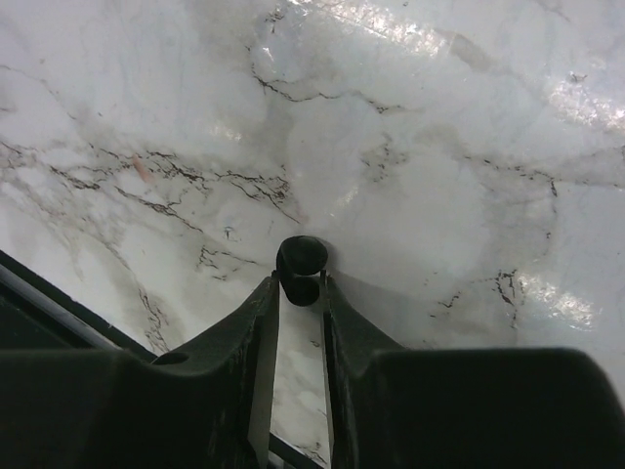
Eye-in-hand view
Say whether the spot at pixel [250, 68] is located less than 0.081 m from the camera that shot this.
no
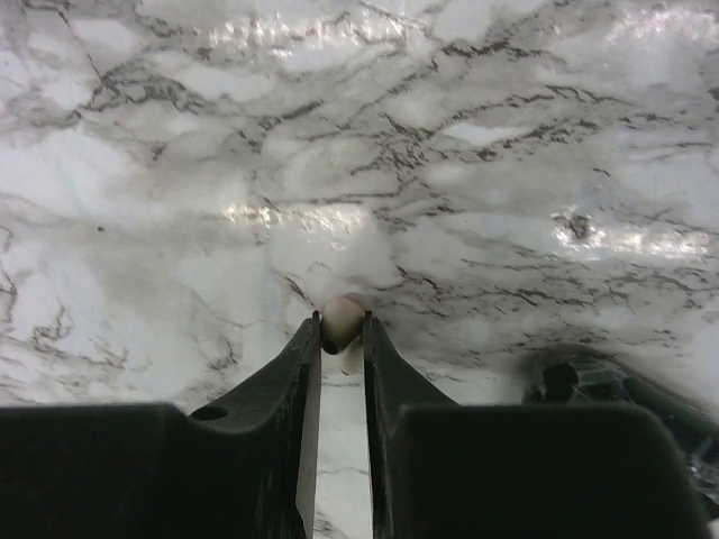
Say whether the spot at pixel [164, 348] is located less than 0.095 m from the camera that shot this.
no
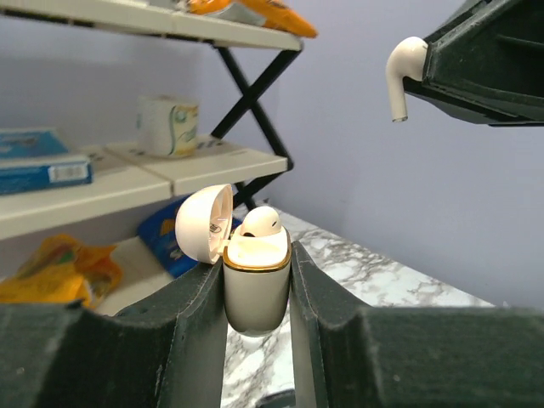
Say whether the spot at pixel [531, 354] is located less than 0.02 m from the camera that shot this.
no
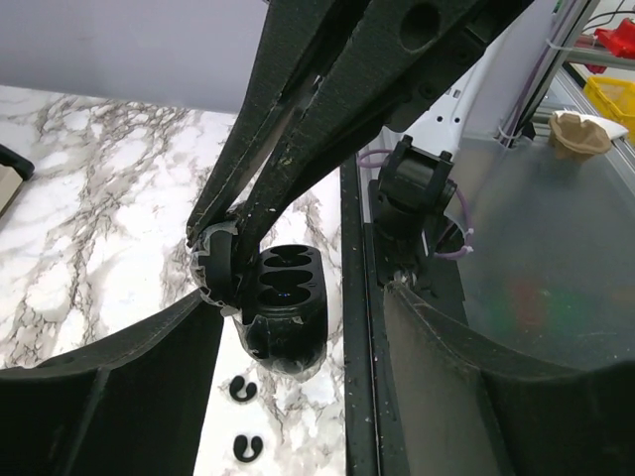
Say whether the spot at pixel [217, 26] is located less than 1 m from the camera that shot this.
yes
